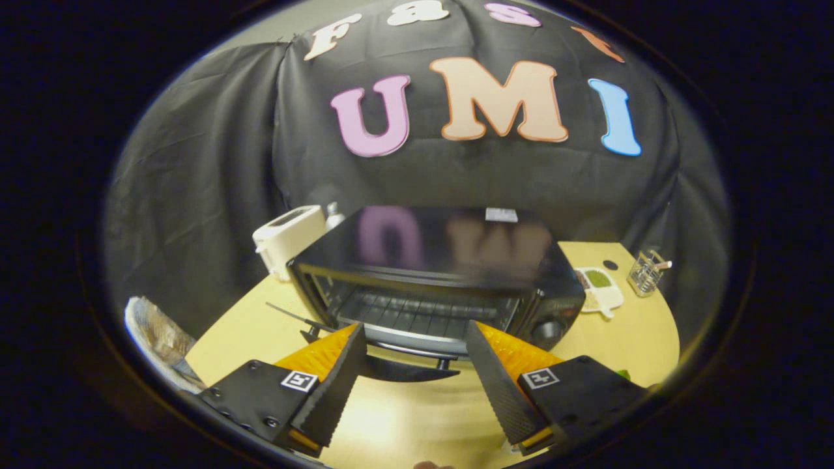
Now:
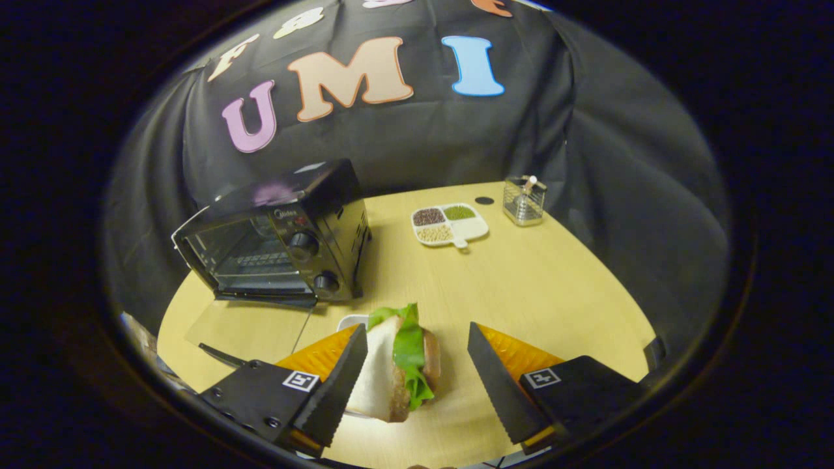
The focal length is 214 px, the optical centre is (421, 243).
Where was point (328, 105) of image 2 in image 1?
[481, 128]
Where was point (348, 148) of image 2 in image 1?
[492, 182]
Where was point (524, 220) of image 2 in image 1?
[644, 292]
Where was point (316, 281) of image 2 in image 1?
hidden
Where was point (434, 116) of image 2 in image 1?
[582, 167]
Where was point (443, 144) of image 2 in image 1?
[584, 198]
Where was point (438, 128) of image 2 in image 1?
[583, 181]
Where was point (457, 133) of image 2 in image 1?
[597, 190]
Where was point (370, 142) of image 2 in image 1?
[518, 180]
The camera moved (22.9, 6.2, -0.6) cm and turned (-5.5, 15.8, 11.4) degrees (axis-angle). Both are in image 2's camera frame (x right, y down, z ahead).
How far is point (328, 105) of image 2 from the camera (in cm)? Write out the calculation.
In image 1: (481, 128)
Lens distortion: too large to triangulate
Depth ≈ 47.4 cm
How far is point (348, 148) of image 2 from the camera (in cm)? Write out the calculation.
In image 1: (492, 182)
Lens distortion: too large to triangulate
Depth ≈ 58.2 cm
